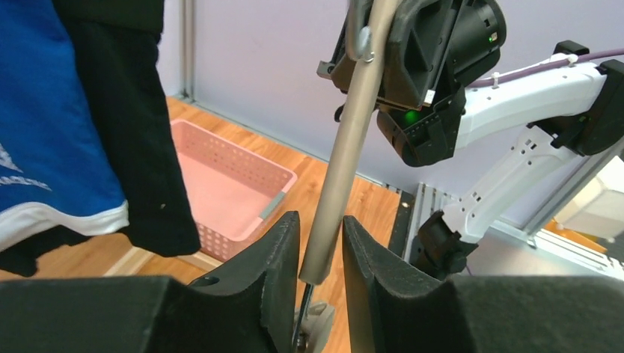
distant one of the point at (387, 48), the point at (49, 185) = the point at (49, 185)
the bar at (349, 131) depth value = 12.8 centimetres
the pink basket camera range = 70.6 centimetres
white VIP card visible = no
